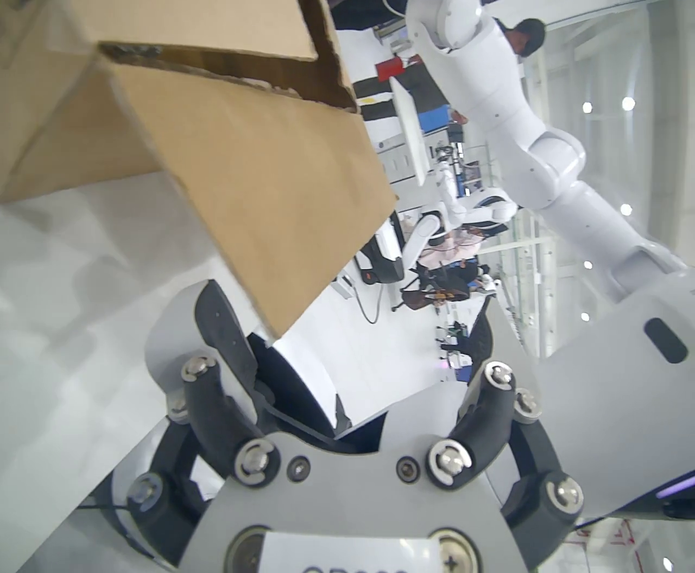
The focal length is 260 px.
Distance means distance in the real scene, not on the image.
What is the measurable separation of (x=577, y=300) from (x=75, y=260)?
7.18 m

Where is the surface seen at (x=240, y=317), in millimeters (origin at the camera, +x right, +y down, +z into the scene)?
(-138, 37, 315)

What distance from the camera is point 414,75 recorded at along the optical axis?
2.02 meters

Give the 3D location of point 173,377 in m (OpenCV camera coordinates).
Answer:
(-0.058, 0.029, 0.081)

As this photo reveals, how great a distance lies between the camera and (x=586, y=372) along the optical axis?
31.5cm

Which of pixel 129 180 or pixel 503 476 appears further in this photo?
pixel 503 476

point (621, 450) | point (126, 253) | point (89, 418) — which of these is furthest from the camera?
point (621, 450)

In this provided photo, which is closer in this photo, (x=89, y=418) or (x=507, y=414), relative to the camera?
(x=507, y=414)

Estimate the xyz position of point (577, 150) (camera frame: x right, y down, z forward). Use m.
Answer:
(0.358, -0.219, 0.390)

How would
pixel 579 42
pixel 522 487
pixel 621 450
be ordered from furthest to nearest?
pixel 579 42 > pixel 621 450 > pixel 522 487

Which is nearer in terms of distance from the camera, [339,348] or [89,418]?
[89,418]

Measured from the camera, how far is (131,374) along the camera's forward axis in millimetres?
202

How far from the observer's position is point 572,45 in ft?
12.76

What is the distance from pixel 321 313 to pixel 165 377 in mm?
1620

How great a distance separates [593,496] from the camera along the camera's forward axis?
0.27m

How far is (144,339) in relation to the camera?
0.21m

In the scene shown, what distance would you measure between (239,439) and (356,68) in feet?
11.98

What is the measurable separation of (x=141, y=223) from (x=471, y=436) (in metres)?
0.29

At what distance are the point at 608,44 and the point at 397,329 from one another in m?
5.50

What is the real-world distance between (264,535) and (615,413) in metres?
0.40

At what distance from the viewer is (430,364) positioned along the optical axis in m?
3.96

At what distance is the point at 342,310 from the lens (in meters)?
1.92

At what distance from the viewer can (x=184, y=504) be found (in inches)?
2.48
